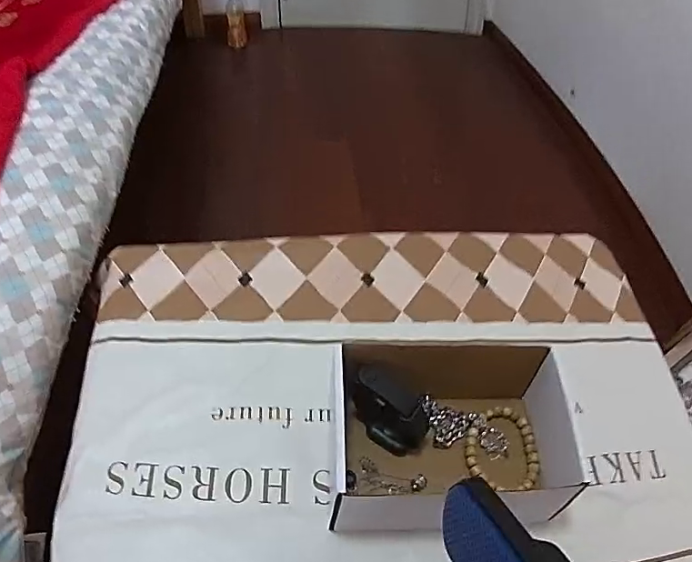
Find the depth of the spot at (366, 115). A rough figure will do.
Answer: The camera is 165 centimeters from the spot at (366, 115).
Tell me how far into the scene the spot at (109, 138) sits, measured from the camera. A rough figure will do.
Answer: It's about 74 centimeters away.
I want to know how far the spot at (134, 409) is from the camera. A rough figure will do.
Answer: The spot at (134, 409) sits about 43 centimeters away.
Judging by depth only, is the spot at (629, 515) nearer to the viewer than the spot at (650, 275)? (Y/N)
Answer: Y.
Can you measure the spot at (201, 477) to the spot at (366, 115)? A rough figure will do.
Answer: 143 centimeters or so.
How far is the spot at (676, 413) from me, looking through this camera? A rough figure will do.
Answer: Depth: 48 centimeters.
